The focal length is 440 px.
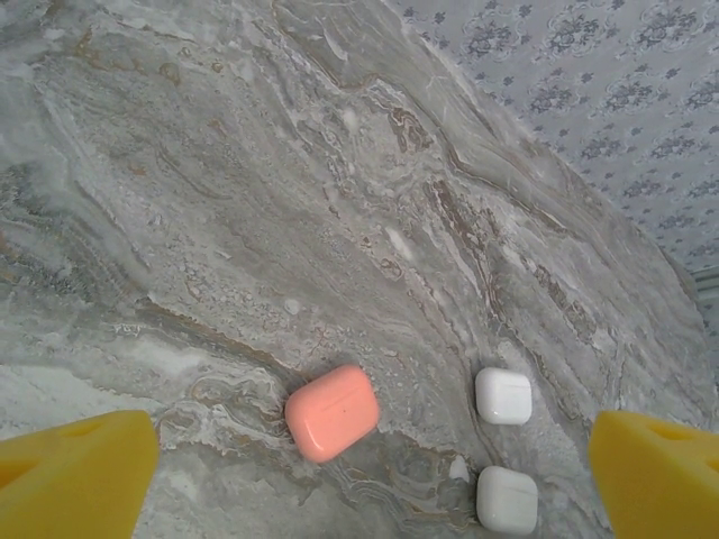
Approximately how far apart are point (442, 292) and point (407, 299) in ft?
0.138

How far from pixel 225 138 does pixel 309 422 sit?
0.188 m

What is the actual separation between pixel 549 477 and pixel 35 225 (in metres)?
0.427

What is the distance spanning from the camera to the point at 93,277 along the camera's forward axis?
22.2 centimetres

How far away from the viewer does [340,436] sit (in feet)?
0.846

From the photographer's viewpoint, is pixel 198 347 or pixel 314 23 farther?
pixel 314 23

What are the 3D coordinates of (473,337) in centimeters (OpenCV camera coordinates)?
(9.4, 5.8, 38.2)

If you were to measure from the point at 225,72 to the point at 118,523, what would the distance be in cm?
29.5

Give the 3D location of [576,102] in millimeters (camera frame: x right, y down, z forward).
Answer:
(260, -206, 537)

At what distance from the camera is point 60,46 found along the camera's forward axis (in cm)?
24.2

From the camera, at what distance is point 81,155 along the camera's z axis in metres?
0.234

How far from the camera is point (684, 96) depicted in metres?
0.508

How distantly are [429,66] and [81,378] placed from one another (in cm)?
41.9

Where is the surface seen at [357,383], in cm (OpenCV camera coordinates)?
(-0.4, 7.1, 27.5)

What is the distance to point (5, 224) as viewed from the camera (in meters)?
0.205

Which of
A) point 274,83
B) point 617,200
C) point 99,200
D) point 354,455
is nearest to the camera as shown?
point 99,200

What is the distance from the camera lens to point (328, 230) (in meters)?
0.320

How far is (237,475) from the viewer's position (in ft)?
0.776

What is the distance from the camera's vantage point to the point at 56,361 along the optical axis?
20.3cm

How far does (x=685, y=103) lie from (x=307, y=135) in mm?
472

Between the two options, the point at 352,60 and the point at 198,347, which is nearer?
the point at 198,347

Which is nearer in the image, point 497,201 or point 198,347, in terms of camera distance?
point 198,347

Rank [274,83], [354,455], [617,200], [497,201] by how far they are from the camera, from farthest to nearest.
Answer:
[617,200] > [497,201] > [274,83] > [354,455]
